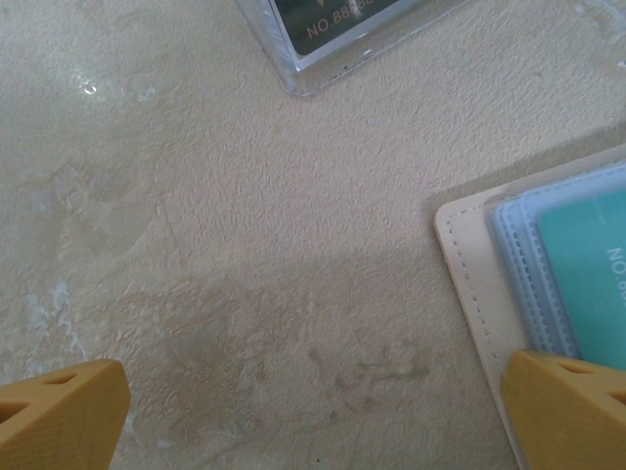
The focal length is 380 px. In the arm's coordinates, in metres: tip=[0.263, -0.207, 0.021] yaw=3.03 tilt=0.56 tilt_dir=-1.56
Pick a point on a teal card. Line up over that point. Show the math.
Teal card: at (583, 232)
Spot straight below the gripper: (314, 364)
Offset right in the picture ≈ 0.063 m
Offset up in the picture ≈ 0.034 m
Picture right, in the arm's axes = (cos(yaw), sin(yaw)) = (cos(3.03), sin(3.03)) = (-0.994, 0.111)
Picture up, in the arm's axes = (-sin(yaw), cos(yaw)) = (-0.111, -0.994)
Move = offset right × picture right + offset up × picture up = 0.063 × (-0.994, 0.111) + 0.034 × (-0.111, -0.994) = (-0.066, -0.027) m
Target = tip + move = (0.263, -0.207) + (-0.066, -0.027) = (0.197, -0.234) m
Distance to move = √((-0.066)² + (-0.027)²) = 0.071 m
Already lined up (within 0.02 m)? 0.071 ≥ 0.02, so no
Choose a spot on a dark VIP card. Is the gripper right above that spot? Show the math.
Dark VIP card: at (314, 22)
Spot straight below the gripper: (314, 364)
Offset right in the picture ≈ 0.001 m
Offset up in the picture ≈ 0.085 m
Picture right, in the arm's axes = (cos(yaw), sin(yaw)) = (cos(3.03), sin(3.03)) = (-0.994, 0.111)
Picture up, in the arm's axes = (-sin(yaw), cos(yaw)) = (-0.111, -0.994)
Move = offset right × picture right + offset up × picture up = 0.001 × (-0.994, 0.111) + 0.085 × (-0.111, -0.994) = (-0.010, -0.084) m
Target = tip + move = (0.263, -0.207) + (-0.010, -0.084) = (0.253, -0.291) m
Distance to move = √((-0.010)² + (-0.084)²) = 0.085 m
Lined up (within 0.02 m)? 0.085 ≥ 0.02, so no
